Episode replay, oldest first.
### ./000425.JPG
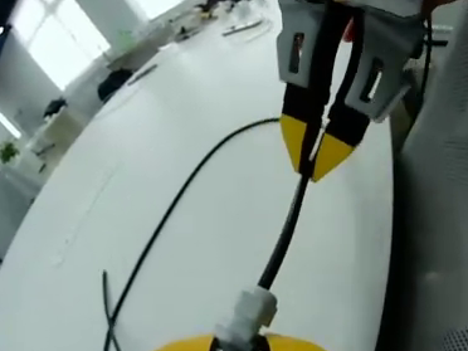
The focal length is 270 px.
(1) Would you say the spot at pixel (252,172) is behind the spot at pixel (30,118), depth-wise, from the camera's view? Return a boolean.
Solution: false
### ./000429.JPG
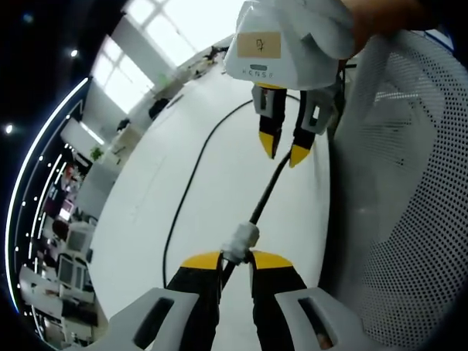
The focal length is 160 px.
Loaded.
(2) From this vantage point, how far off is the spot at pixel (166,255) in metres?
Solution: 0.324
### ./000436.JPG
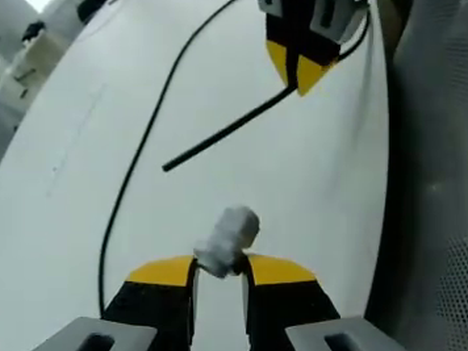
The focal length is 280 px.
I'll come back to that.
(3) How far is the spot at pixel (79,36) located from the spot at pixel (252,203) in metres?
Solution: 1.189
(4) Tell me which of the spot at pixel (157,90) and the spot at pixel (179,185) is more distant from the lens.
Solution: spot at pixel (157,90)
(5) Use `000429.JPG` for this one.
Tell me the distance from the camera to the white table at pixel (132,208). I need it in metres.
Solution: 0.538
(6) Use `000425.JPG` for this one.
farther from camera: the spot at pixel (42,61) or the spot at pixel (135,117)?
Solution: spot at pixel (42,61)
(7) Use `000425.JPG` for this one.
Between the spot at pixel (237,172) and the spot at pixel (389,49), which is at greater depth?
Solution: spot at pixel (237,172)
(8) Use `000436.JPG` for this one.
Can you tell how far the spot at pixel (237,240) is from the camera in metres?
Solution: 0.118
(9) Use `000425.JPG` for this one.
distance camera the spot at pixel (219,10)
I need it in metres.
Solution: 1.226
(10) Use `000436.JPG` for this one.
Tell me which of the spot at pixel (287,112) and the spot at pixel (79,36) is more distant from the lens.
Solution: spot at pixel (79,36)
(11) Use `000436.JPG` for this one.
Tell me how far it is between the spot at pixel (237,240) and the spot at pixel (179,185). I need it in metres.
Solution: 0.223
